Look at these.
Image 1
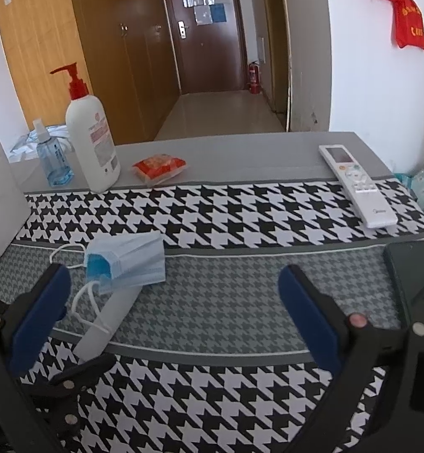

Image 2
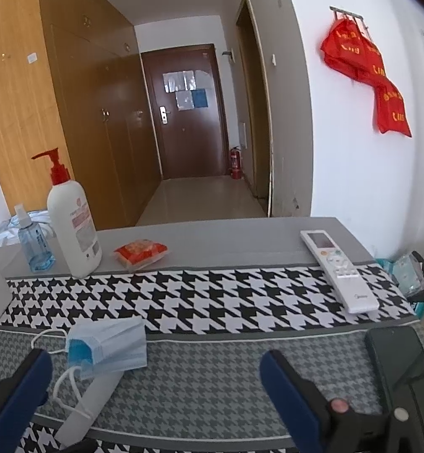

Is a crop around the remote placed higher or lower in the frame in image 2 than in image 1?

Lower

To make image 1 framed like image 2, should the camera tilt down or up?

Up

